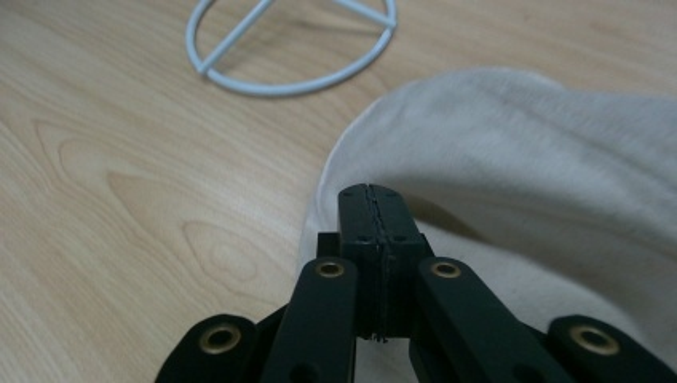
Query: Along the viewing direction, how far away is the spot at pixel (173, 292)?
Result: 14.8 centimeters
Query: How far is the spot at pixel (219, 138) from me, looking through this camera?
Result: 18.6 centimeters
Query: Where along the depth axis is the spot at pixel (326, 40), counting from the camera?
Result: 21.6 centimeters
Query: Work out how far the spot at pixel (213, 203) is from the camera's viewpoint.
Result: 16.7 centimeters
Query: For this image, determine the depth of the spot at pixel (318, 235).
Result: 9.8 centimeters
